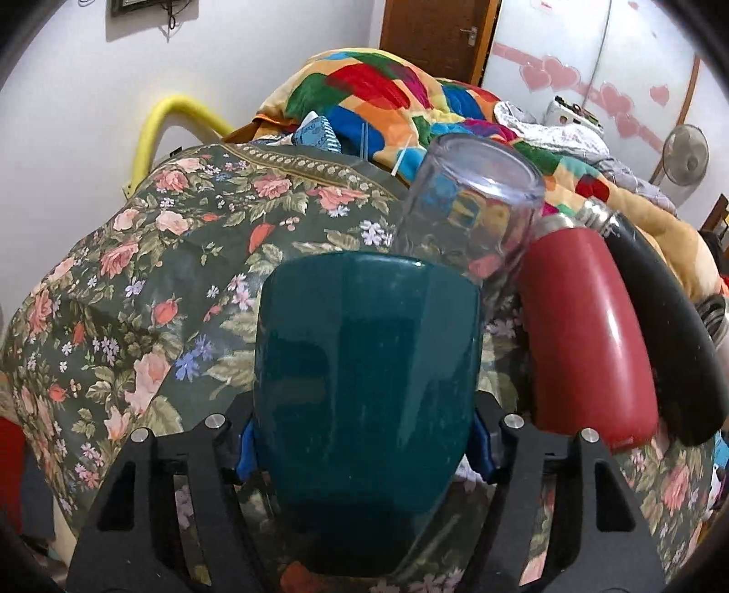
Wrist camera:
1. 6 cm: is the red bottle farther than that from the camera? Reply YES or NO.
YES
2. Does this frame include the floral bedspread? Reply YES or NO.
YES
